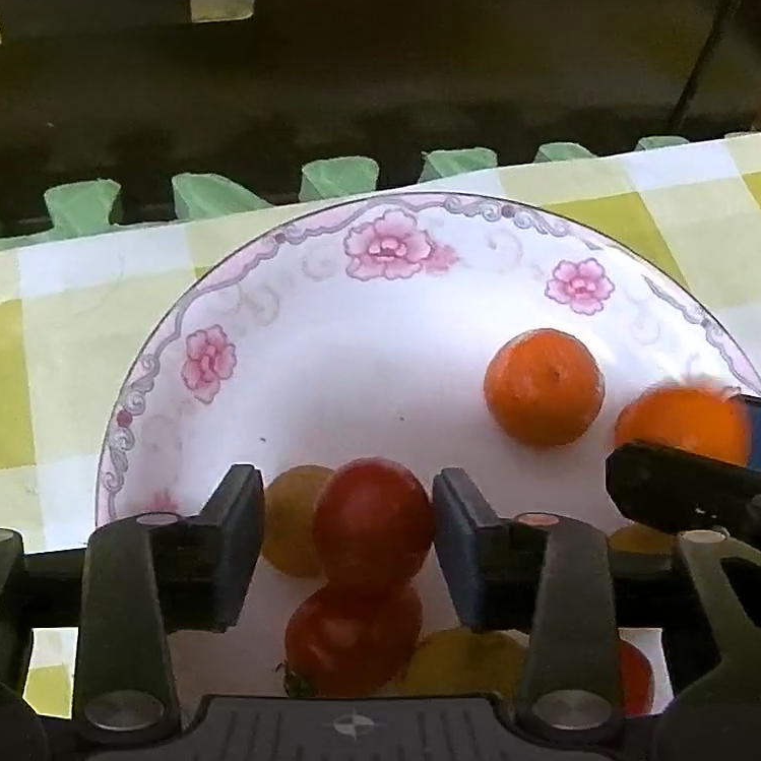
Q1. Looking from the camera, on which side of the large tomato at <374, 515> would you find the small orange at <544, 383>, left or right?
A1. Right

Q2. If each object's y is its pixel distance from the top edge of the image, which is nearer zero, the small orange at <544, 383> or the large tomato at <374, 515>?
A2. The small orange

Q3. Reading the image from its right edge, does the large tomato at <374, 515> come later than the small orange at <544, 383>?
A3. Yes

